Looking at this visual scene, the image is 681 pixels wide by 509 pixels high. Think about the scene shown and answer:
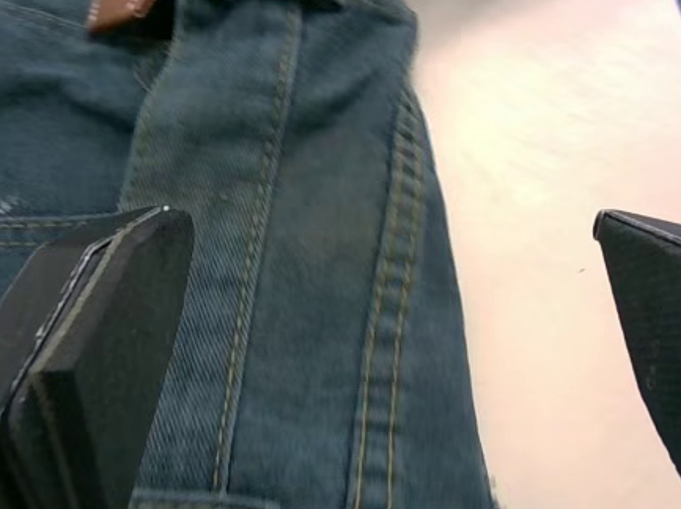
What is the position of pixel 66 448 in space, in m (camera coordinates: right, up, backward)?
(-0.027, -0.019, -0.064)

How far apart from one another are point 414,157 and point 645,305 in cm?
13.0

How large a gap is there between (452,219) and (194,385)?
0.372 ft

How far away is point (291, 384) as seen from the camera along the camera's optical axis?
0.557 feet

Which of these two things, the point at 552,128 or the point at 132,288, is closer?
the point at 132,288

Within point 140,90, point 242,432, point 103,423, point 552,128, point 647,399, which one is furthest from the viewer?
point 552,128

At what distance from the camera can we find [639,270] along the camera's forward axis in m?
0.089

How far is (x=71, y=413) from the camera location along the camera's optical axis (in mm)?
62

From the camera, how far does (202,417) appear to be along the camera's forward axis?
0.524 feet

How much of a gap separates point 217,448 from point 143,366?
8.5cm

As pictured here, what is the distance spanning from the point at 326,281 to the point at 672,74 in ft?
0.761

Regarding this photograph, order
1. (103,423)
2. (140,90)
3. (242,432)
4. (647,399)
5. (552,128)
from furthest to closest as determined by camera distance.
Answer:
(552,128) → (140,90) → (242,432) → (647,399) → (103,423)

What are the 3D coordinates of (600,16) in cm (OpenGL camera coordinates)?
(14.0, 12.8, -32.1)

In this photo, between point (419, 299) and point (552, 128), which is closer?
point (419, 299)

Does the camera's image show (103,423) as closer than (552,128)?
Yes

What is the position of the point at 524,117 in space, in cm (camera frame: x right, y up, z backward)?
(8.1, 6.0, -26.7)

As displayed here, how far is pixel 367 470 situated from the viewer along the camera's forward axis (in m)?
0.159

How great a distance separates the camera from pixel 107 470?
69mm

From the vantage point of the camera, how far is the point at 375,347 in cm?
17.8

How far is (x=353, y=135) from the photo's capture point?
21.4cm

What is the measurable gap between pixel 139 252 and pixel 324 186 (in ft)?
0.419

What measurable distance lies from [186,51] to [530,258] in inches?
5.66

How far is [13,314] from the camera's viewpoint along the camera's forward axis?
6.5 centimetres
